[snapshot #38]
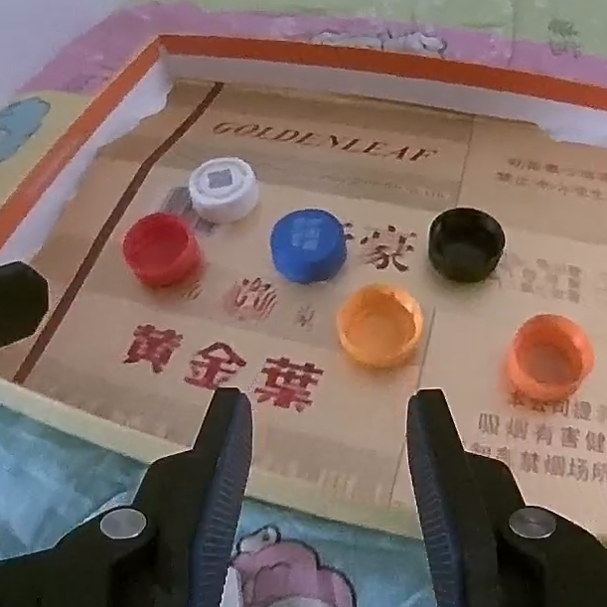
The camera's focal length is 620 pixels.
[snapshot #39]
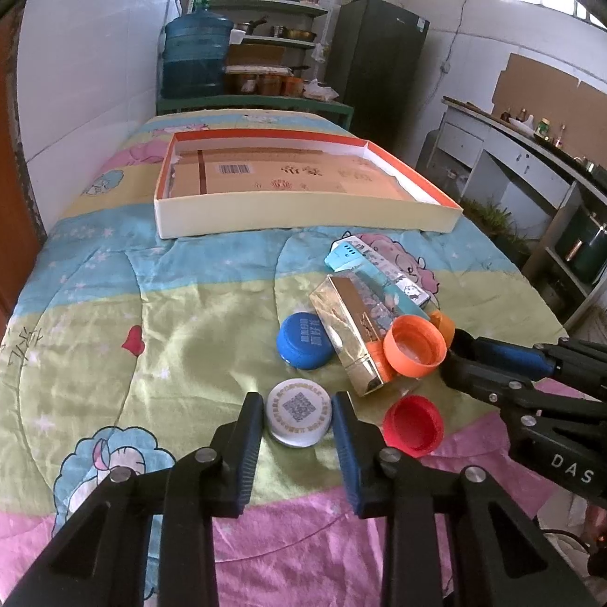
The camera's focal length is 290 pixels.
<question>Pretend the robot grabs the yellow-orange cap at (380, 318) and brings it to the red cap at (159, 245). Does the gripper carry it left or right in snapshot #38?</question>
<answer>Left.</answer>
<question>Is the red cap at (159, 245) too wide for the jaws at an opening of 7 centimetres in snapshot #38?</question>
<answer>No.</answer>
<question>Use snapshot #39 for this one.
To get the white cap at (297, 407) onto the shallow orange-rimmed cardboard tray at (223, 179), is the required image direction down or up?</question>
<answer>Up.</answer>
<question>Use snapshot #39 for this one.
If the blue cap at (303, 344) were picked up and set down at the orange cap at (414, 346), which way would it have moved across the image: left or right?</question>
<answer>Right.</answer>
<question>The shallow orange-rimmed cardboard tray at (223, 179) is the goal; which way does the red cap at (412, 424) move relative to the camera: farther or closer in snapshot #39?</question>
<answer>Farther.</answer>
